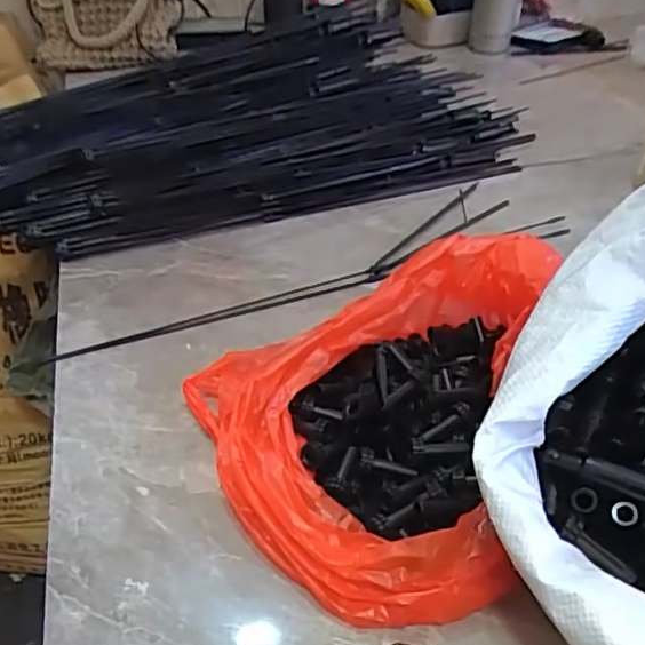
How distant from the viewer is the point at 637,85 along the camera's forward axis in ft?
3.746

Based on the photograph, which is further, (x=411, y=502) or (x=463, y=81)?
(x=463, y=81)

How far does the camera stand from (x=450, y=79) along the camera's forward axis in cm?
98.7

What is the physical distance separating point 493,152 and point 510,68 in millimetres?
438

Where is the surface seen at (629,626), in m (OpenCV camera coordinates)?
(0.134, 0.134, 0.281)

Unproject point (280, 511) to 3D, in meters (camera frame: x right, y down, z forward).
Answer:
(-0.025, 0.112, 0.380)

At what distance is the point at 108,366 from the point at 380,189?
1.328ft

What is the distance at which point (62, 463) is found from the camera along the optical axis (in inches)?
18.20

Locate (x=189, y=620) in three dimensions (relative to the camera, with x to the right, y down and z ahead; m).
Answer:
(-0.077, 0.171, 0.357)

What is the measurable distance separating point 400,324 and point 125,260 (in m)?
0.340

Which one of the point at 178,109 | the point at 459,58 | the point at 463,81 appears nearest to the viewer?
the point at 178,109

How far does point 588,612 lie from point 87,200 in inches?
24.24

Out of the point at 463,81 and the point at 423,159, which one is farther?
the point at 463,81

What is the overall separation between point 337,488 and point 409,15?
1108 millimetres

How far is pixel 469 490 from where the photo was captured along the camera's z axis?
40.1 centimetres

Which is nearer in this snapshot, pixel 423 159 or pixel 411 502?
pixel 411 502

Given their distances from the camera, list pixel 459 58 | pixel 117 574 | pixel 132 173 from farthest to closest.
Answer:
pixel 459 58 > pixel 132 173 > pixel 117 574

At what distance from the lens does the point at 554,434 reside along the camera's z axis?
1.239 ft

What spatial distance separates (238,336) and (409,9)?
93.1 cm

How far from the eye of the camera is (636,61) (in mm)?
1176

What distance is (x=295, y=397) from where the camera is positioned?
460mm

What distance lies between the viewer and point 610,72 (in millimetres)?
1173

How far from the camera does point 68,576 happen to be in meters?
0.380
